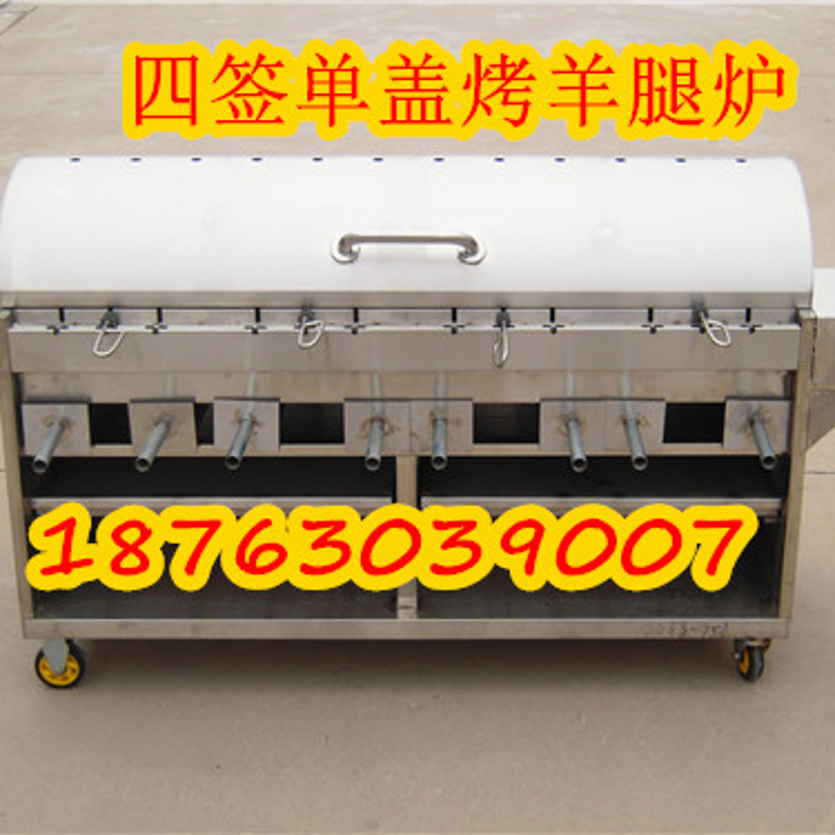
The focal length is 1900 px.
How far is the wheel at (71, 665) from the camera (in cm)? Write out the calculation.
Edges: (33, 664), (86, 664)
True size ≈ 8.9 cm
Size in pixels = 86 − 33 = 53 px
Depth = focal length × true size ÷ size in pixels = 1900 × 8.9 ÷ 53 = 319.1 cm
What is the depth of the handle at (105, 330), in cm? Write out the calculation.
Edges: (113, 309), (102, 358)
True size ≈ 7.7 cm
Size in pixels = √((113 − 102)² + (358 − 309)²) = 50 px
Depth = focal length × true size ÷ size in pixels = 1900 × 7.7 ÷ 50 = 292.6 cm
